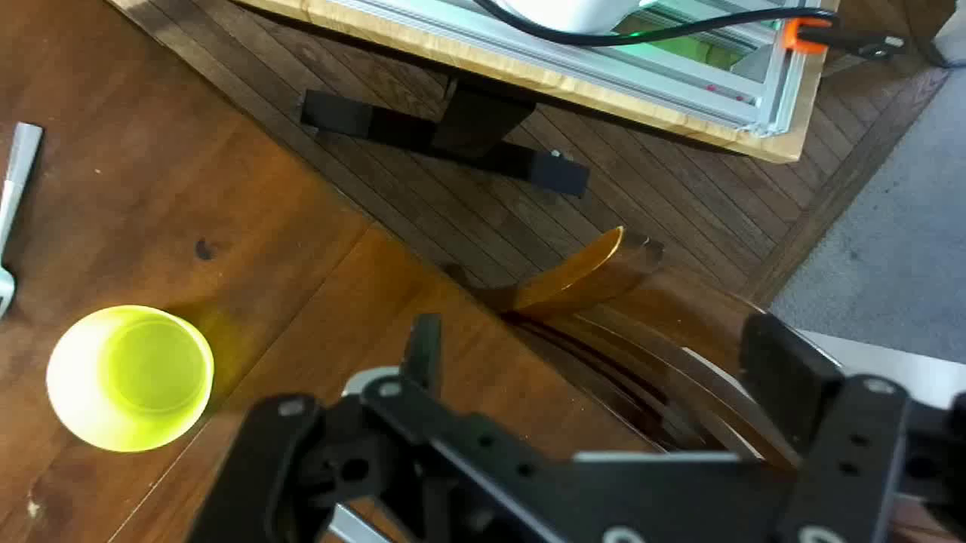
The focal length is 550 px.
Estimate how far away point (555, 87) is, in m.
0.564
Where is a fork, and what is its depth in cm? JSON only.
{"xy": [15, 176], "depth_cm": 46.3}
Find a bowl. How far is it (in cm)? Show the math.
Location: (129, 378)
Endpoints: (114, 452), (143, 306)
Apparent span = √((143 - 114)² + (452 - 306)²) = 149 px
Actual span ≈ 12.1 cm
Distance from the camera = focal length · actual span / apparent span = 550 · 12.1 / 149 = 44.7 cm
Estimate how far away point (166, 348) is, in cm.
49.6
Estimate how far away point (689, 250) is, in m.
1.415
